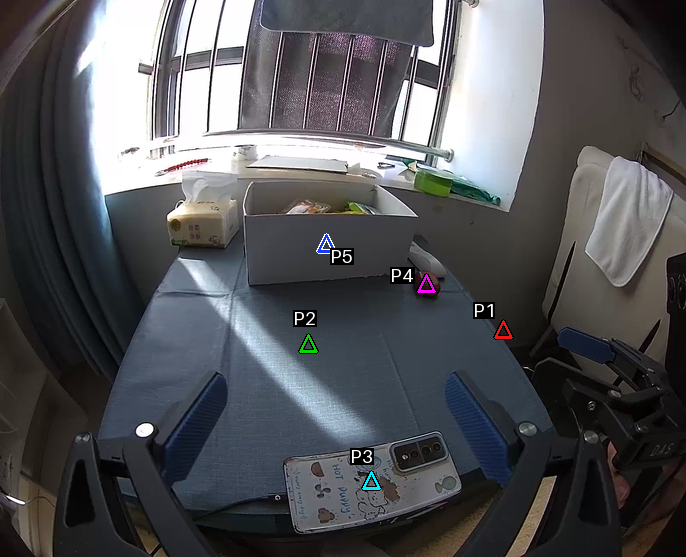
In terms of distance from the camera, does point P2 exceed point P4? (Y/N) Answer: N
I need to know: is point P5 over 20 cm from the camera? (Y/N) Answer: Y
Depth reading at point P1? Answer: approximately 102 cm
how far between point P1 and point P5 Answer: approximately 101 cm
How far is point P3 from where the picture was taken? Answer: approximately 19 cm
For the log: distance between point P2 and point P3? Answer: approximately 19 cm
